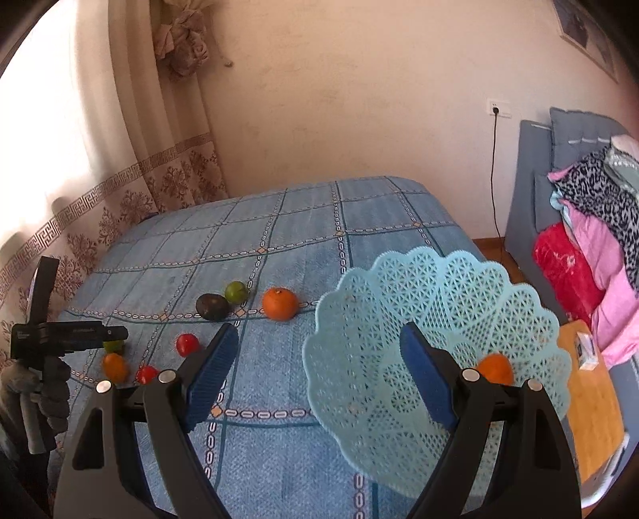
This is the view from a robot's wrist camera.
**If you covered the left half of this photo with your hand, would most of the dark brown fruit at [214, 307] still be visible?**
no

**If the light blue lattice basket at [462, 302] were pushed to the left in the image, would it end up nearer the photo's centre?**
yes

